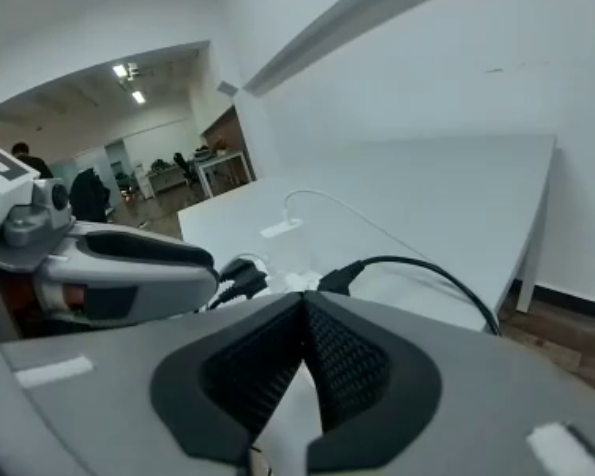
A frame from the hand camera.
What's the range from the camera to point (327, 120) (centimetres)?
154.1 cm.
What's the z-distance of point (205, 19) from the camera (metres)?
1.846 m.
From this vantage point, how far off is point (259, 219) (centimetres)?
63.1 cm.
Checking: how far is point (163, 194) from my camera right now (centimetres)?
580.6 cm.
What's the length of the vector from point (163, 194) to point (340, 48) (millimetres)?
6076 mm.
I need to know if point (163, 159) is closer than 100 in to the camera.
No.
